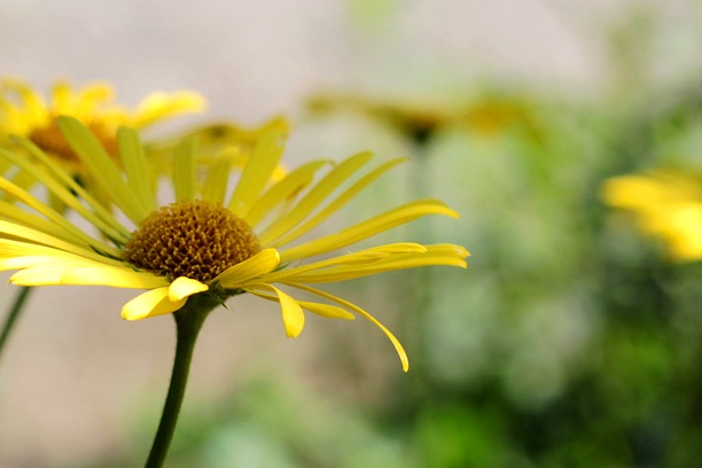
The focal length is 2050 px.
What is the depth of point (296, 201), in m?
0.247
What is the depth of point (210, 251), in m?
0.230
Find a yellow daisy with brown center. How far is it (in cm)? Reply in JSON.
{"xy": [186, 224], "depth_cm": 23.3}
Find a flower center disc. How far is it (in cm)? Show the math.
Pixel: (190, 242)
Opposite edges: (123, 248), (257, 238)
Size in the image = sqrt((257 - 123)^2 + (248 - 238)^2) = 134 px
Actual size ≈ 1.5 cm
Depth = focal length * actual size / size in the image = 2050 * 1.5 / 134 = 22.9 cm
